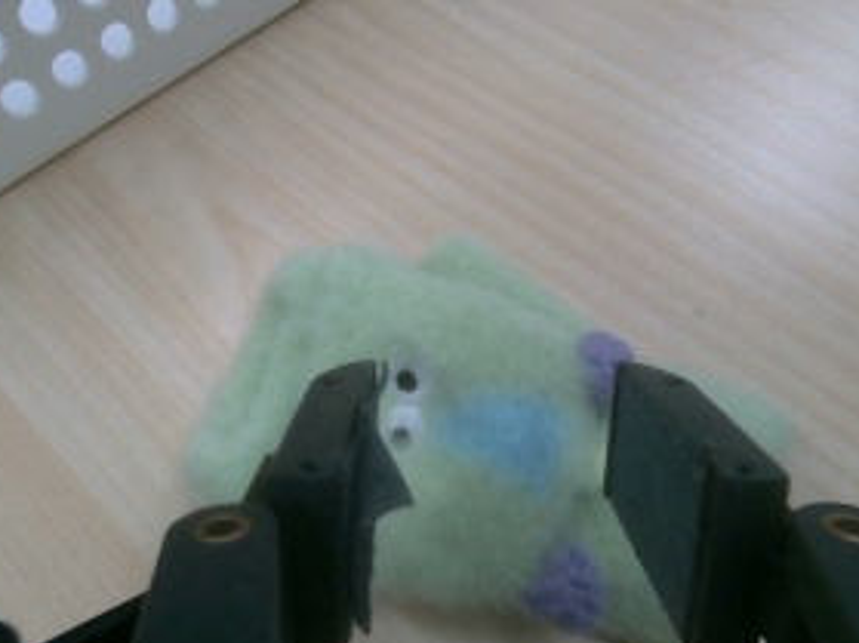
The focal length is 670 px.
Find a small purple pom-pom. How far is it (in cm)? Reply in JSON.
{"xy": [568, 592], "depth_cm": 12.0}
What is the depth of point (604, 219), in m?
0.180
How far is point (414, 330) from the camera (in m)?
0.137
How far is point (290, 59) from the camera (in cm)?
20.8
